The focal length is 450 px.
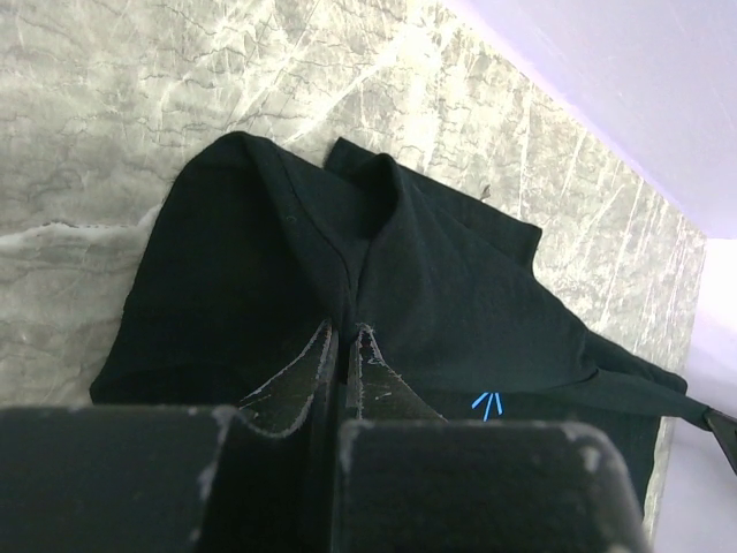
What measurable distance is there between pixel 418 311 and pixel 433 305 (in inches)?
0.62

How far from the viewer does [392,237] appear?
0.207m

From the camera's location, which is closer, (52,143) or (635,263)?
(52,143)

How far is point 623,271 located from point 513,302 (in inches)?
9.67

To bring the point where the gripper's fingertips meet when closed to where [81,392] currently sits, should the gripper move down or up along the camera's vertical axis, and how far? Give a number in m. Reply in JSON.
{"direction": "down", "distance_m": 0.021}

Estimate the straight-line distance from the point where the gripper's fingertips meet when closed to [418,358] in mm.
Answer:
96

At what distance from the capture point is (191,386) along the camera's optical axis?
16.9 cm

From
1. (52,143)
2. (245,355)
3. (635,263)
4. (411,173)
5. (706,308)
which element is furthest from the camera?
(706,308)

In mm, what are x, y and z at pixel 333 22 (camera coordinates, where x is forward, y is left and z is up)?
(201, 15, 116)

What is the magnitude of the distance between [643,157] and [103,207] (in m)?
0.466

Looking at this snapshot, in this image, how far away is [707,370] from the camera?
693 mm

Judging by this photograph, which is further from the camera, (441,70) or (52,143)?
(441,70)

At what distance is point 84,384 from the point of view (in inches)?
6.04

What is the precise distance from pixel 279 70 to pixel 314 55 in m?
0.020

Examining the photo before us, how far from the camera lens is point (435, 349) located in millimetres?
244

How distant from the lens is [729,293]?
2.259 feet

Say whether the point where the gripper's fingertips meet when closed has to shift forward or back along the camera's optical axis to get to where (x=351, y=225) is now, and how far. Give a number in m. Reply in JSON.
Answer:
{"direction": "forward", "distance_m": 0.049}

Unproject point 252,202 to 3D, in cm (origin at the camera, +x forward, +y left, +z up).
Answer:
(18.0, 4.5, 3.1)

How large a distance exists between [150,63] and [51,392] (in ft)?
0.381

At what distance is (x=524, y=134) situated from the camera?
1.030 feet

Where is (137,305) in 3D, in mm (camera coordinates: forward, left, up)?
(159, 81, -9)

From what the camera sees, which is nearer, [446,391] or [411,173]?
[411,173]

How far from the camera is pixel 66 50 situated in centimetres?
13.9

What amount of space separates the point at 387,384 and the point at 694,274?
748 mm

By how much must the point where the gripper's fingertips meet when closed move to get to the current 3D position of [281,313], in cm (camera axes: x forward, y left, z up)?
(3.7, 2.9, 0.3)

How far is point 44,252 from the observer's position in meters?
0.142

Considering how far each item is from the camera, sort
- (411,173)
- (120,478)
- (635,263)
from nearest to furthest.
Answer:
(120,478), (411,173), (635,263)
